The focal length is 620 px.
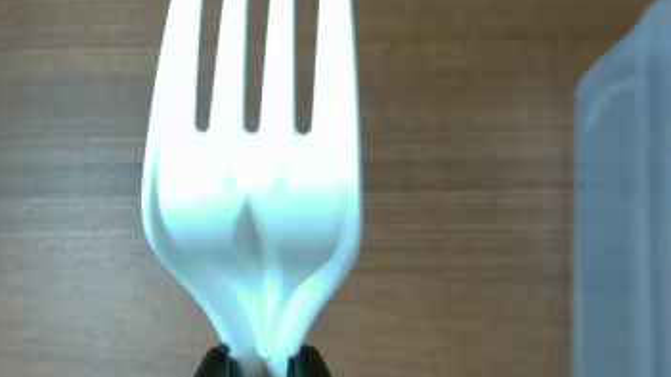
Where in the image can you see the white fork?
(253, 138)

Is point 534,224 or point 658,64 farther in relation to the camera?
point 534,224

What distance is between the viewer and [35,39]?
28.1cm

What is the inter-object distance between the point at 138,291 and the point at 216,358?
19.4 cm

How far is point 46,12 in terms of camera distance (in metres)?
0.283

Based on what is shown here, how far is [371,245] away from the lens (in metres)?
0.270

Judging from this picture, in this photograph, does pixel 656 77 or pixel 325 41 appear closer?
pixel 656 77

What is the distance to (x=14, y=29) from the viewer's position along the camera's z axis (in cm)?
28.1

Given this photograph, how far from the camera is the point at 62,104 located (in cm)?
27.7

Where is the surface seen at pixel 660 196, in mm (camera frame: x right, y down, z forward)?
(92, 2, 187)

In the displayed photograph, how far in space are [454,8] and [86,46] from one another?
0.562 feet

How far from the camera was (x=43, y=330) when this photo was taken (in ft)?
0.862

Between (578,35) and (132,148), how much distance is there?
20.5 cm

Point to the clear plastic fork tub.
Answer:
[668,138]

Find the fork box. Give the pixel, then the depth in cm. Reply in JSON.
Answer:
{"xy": [641, 232], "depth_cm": 20.3}

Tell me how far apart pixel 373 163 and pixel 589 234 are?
0.094m

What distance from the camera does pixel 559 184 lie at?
0.899 feet

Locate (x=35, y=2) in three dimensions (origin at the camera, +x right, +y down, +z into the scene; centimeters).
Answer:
(-14.6, -9.0, 28.3)

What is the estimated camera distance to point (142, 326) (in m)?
0.264

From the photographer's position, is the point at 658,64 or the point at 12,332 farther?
the point at 12,332
